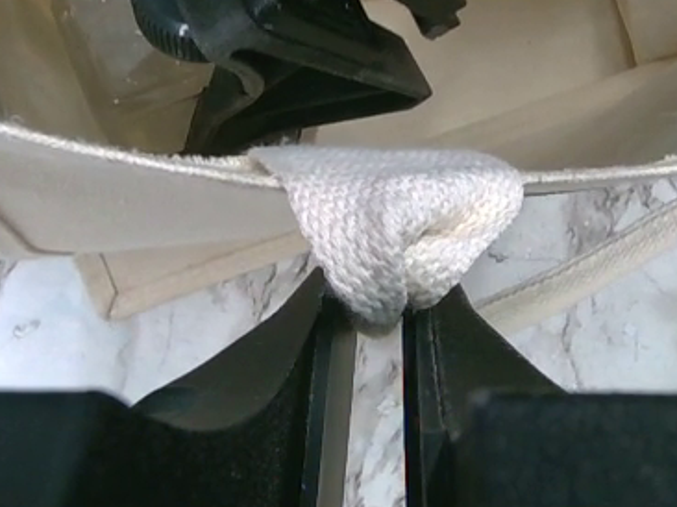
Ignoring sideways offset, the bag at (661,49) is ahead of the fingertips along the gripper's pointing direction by 22.9 cm.
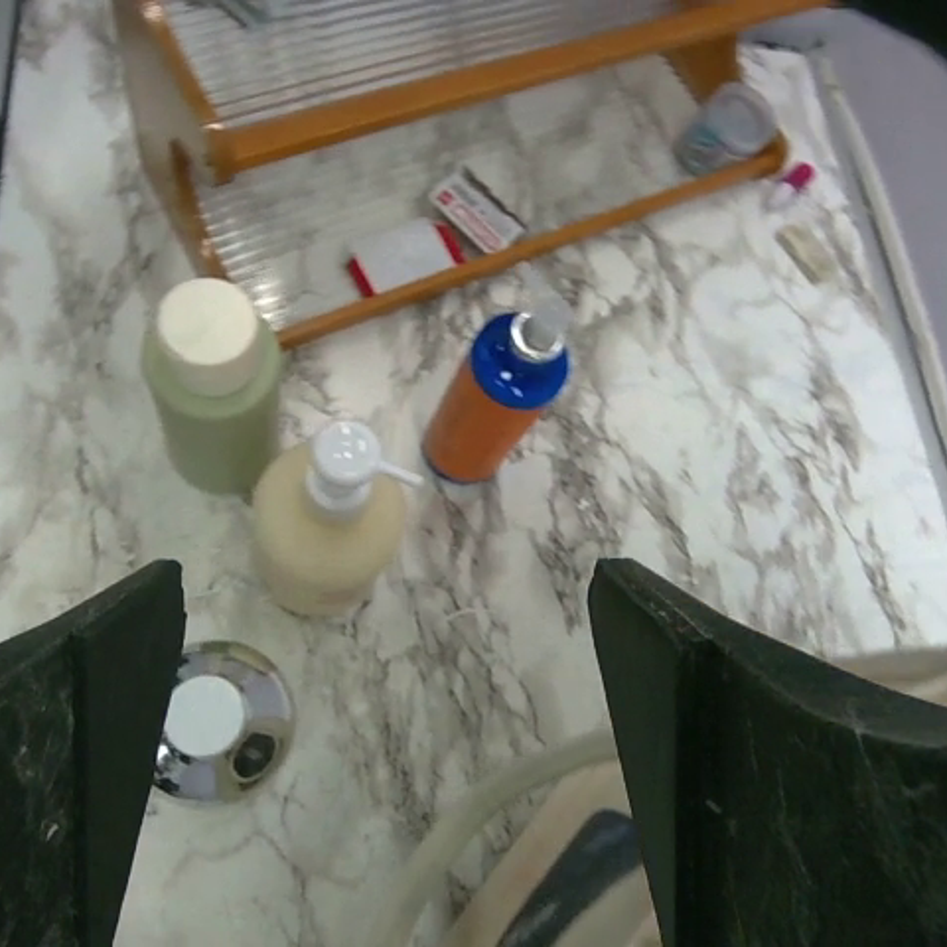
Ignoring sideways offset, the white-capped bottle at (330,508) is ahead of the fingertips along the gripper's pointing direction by 13.1 cm.
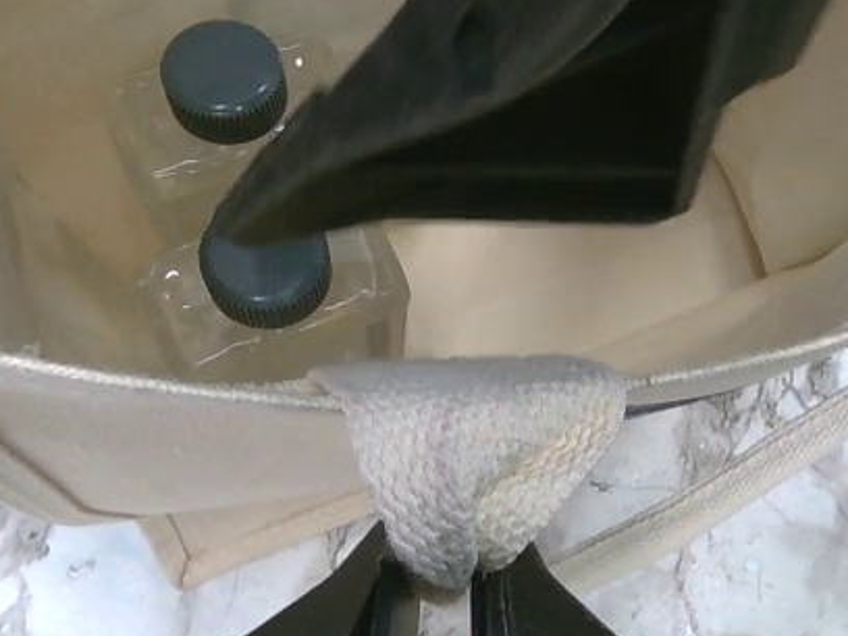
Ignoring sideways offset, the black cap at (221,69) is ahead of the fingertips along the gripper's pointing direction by 15.2 cm.
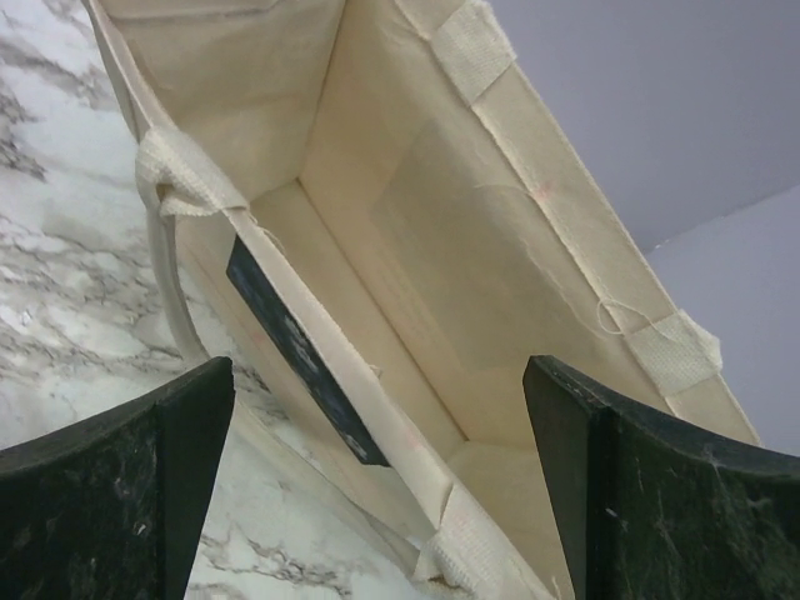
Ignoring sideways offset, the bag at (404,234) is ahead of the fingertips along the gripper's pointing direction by 19.9 cm.
